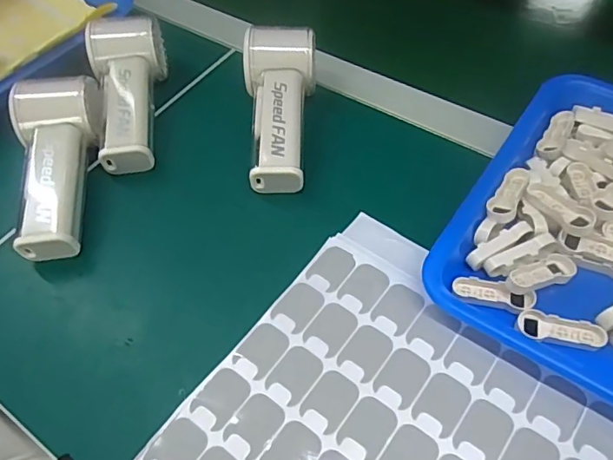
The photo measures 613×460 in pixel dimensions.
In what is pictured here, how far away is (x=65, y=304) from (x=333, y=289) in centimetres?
18.2

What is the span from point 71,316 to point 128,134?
0.149 meters

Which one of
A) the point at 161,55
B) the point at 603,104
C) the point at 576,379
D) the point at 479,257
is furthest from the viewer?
the point at 161,55

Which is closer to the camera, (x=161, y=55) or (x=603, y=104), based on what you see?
(x=603, y=104)

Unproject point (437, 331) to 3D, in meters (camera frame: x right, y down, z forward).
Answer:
(0.082, 0.064, 0.319)

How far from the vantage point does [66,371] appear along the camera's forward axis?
1.033 feet

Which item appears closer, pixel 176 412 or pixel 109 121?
pixel 176 412

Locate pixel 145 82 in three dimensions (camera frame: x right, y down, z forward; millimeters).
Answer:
(-137, -125, 433)

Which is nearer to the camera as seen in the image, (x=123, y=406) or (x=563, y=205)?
(x=123, y=406)

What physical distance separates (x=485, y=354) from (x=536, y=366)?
2.9 cm

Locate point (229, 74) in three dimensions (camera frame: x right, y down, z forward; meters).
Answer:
(-0.072, -0.146, 0.477)

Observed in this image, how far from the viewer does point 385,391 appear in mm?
301

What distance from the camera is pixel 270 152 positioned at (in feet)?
1.243

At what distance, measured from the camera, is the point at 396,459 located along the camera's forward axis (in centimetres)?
27.9

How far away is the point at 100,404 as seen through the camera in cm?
30.5

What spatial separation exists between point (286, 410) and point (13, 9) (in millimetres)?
538

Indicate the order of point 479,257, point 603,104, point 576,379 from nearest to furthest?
point 576,379 → point 479,257 → point 603,104

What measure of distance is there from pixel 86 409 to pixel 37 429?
29 millimetres

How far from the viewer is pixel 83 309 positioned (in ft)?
1.129

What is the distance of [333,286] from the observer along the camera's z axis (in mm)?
341

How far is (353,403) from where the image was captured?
0.977ft

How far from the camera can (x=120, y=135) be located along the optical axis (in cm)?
40.5

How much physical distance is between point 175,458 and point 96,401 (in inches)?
2.43
